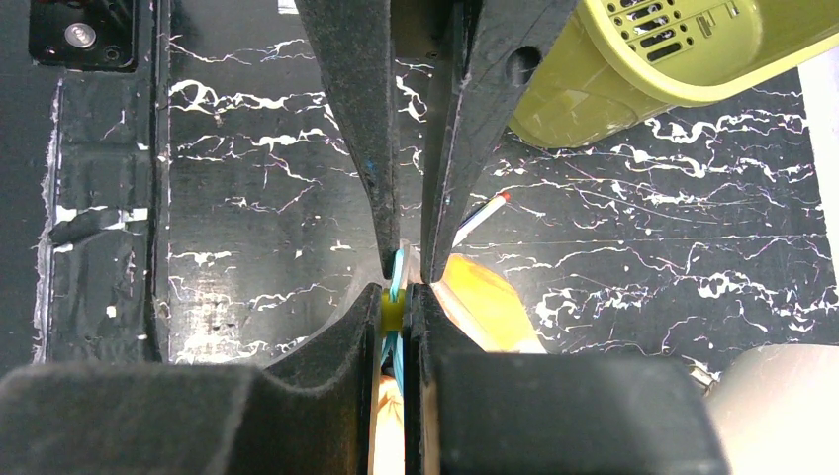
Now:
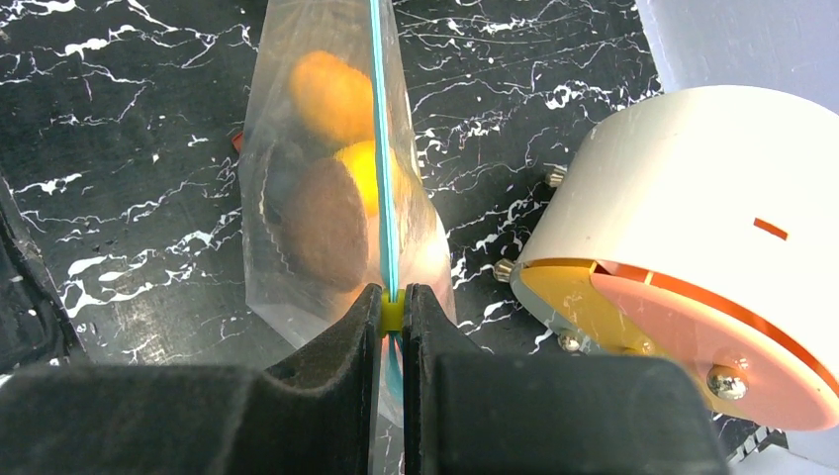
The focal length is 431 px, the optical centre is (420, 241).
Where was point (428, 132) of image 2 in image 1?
[565, 291]
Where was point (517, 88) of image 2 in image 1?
[670, 266]
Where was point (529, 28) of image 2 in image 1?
[697, 206]
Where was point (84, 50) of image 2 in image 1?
[274, 144]
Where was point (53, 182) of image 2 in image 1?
[206, 255]
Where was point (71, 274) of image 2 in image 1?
[187, 347]
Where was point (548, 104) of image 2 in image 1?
[701, 291]
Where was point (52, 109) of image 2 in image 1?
[230, 189]
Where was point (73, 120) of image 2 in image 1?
[243, 202]
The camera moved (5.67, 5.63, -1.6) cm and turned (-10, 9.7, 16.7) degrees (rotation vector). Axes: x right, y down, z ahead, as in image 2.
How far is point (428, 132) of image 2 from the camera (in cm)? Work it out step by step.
Match in image 1: (565, 291)
Lens distortion: small
With the camera's turn undone = (565, 291) rotated by (10, -9.7, -16.7) degrees = (486, 184)
Disparity in x = 486 - 428 = 58 px
Pixels from centre = 486 - 420 = 66 px
Depth = (focal length · move right - pixels from centre · move ahead) / disparity = (431 · 5.67 - 66 · (-1.6)) / 58 = (2443.77 - (-105.6)) / 58 = 2549.37 / 58 = 44.0 cm
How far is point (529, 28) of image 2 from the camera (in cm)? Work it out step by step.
Match in image 1: (697, 206)
Lens distortion: small
With the camera's turn undone = (697, 206) rotated by (10, -9.7, -16.7) degrees = (583, 70)
Disparity in x = 583 - 529 = 54 px
Pixels from centre = 583 - 420 = 163 px
Depth = (focal length · move right - pixels from centre · move ahead) / disparity = (431 · 5.67 - 163 · (-1.6)) / 54 = (2443.77 - (-260.8)) / 54 = 2704.57 / 54 = 50.1 cm
